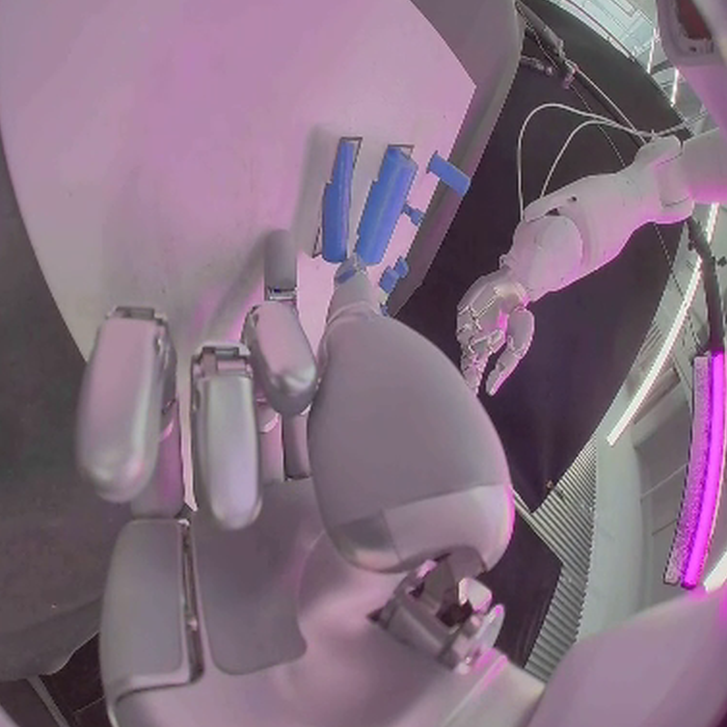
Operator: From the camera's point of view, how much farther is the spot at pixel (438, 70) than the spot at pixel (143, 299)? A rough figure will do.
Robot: Roughly 0.08 metres.
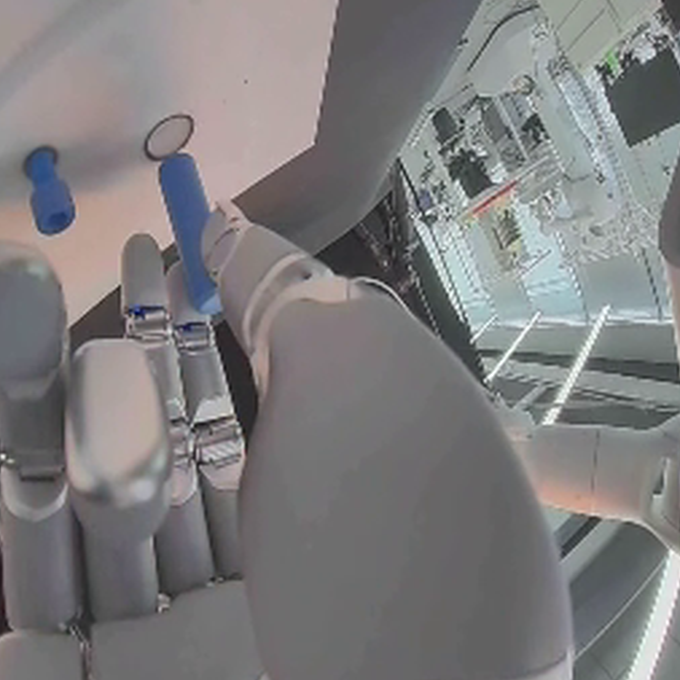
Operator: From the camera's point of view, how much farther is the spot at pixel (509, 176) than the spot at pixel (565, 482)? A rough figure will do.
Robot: Roughly 2.76 metres.
